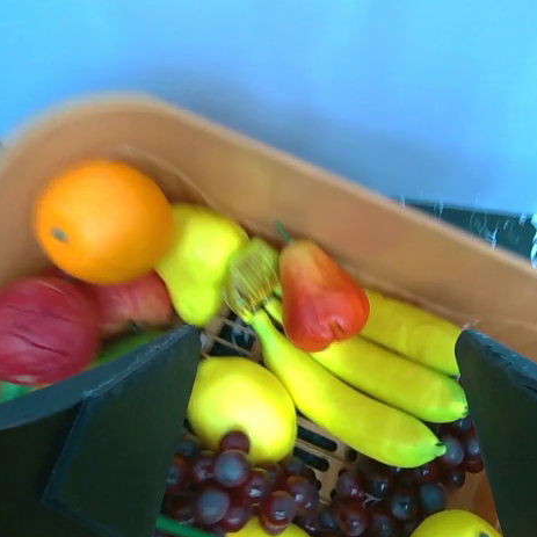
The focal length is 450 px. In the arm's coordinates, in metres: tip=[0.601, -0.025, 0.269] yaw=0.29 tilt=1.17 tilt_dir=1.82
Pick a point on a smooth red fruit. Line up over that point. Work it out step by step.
Smooth red fruit: at (139, 302)
Going straight down, the gripper lands at: (300, 385)
Gap right in the picture ≈ -0.114 m
Gap up in the picture ≈ 0.052 m
Picture right, in the arm's axes = (cos(yaw), sin(yaw)) = (cos(0.29), sin(0.29)) = (0.958, 0.286)
Picture up, in the arm's axes = (-sin(yaw), cos(yaw)) = (-0.286, 0.958)
Move = gap right × picture right + gap up × picture up = -0.114 × (0.958, 0.286) + 0.052 × (-0.286, 0.958) = (-0.124, 0.017) m
Goal = tip + move = (0.601, -0.025) + (-0.124, 0.017) = (0.477, -0.008) m
Length of the move = √((-0.124)² + 0.017²) = 0.125 m
Already lined up (within 0.02 m)? 0.125 ≥ 0.02, so no
